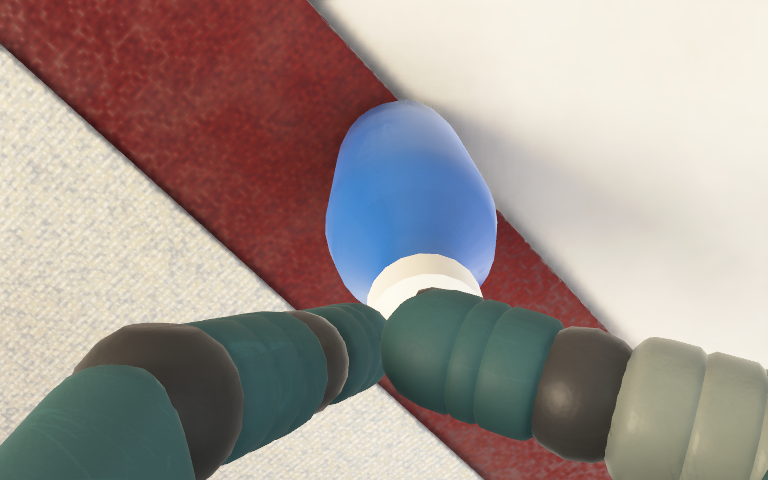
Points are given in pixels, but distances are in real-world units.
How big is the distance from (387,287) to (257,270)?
195 mm

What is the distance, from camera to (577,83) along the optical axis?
14.03 inches

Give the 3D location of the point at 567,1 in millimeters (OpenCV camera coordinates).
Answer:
(89, -116, 341)

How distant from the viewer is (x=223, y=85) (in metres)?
0.343

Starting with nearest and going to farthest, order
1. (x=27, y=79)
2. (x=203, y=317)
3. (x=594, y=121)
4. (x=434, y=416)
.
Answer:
(x=27, y=79) < (x=594, y=121) < (x=203, y=317) < (x=434, y=416)

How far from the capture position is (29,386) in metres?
0.402

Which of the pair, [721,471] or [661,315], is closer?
[721,471]

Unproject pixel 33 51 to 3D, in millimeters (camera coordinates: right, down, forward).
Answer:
(-167, -90, 334)

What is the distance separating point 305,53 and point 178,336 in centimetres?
28.1

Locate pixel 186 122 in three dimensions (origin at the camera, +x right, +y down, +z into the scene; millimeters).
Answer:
(-98, -59, 350)

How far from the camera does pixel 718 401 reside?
0.073 m

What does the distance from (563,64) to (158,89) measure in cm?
20.1

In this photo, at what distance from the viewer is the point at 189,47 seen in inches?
13.21

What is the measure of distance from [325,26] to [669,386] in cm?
29.0

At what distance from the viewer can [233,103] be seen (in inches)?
13.64

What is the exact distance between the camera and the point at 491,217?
10.11 inches

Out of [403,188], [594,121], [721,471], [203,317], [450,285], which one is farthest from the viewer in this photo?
[203,317]

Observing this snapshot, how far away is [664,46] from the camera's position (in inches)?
13.79

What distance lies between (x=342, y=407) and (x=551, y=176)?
0.179 m

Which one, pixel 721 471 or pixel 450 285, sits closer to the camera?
pixel 721 471

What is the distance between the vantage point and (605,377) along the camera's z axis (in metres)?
0.078

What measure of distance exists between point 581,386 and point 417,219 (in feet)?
0.525

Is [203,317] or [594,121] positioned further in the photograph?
[203,317]
